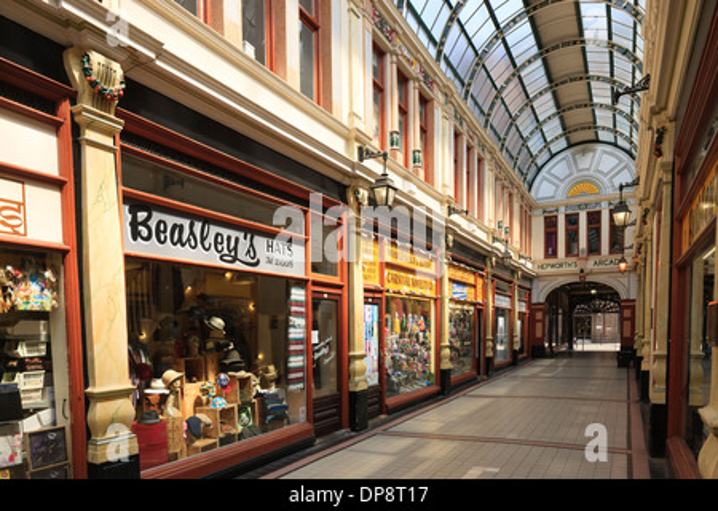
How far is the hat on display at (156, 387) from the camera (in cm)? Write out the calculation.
Edges: (145, 390), (169, 392)
True size ≈ 23.4 cm
Apparent size = √((169 − 145)² + (392 − 390)²) = 24 px
Focal length ≈ 500 px
Depth = focal length × true size / apparent size = 500 × 23.4 / 24 = 487.5 cm
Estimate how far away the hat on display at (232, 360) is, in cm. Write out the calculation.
Edges: (220, 363), (244, 363)
True size ≈ 28.8 cm
Apparent size = 244 − 220 = 24 px
Depth = focal length × true size / apparent size = 500 × 28.8 / 24 = 600.0 cm
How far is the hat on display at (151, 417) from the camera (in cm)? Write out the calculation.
Edges: (137, 420), (162, 420)
True size ≈ 23.9 cm
Apparent size = 162 − 137 = 25 px
Depth = focal length × true size / apparent size = 500 × 23.9 / 25 = 478.0 cm
